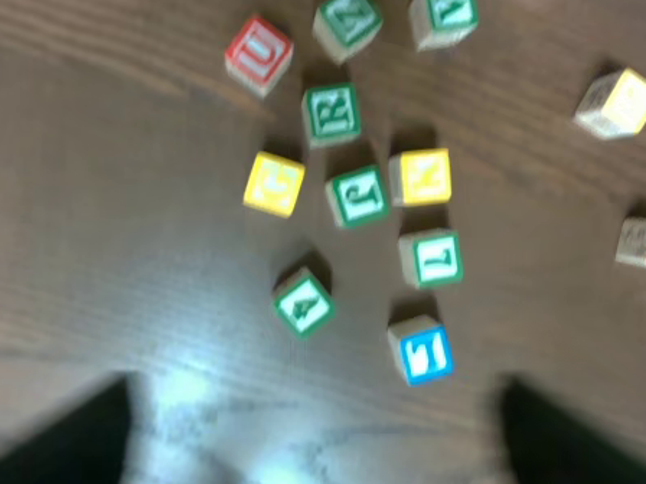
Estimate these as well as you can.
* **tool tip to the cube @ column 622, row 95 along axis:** 234 millimetres
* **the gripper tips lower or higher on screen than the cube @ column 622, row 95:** Lower
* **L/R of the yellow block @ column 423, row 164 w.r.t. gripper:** Right
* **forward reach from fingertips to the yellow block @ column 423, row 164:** 204 millimetres
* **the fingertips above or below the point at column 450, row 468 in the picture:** Above
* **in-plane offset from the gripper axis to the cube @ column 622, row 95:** 197 millimetres right, 20 millimetres up
